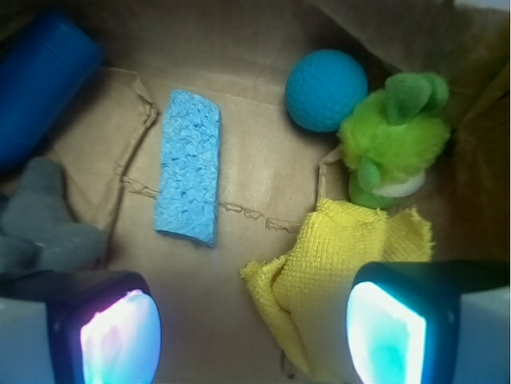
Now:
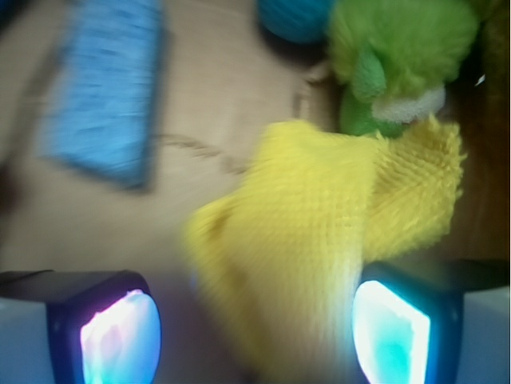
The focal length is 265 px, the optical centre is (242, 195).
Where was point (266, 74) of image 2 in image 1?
[292, 153]
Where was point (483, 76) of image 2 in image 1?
[455, 159]
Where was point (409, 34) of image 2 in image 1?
[396, 150]
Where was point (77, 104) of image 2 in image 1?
[169, 194]
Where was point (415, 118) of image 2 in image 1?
[402, 195]
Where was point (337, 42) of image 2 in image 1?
[346, 147]
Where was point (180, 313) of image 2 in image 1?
[234, 332]
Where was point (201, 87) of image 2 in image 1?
[245, 166]
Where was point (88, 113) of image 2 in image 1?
[177, 200]
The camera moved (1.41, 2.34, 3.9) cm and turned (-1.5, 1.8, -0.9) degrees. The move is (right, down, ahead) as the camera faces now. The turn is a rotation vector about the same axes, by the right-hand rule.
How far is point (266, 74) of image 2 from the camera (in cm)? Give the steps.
Same point in image 1: (292, 153)
Lens distortion: small
Corrected for the turn = (292, 153) rotated by (1.5, -1.8, 0.9) degrees = (284, 147)
Shift in y = 147 - 74 = 73 px
Pixels from centre = 147 - 195 = -48 px
Depth = (focal length * move down - pixels from centre * move ahead) / shift = (265 * 2.34 - (-48) * 3.9) / 73 = (620.1 - (-187.2)) / 73 = 807.3 / 73 = 11.1 cm
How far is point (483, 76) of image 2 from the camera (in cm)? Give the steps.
Same point in image 1: (455, 159)
Lens distortion: too large to triangulate
Estimated depth: about 8.1 cm
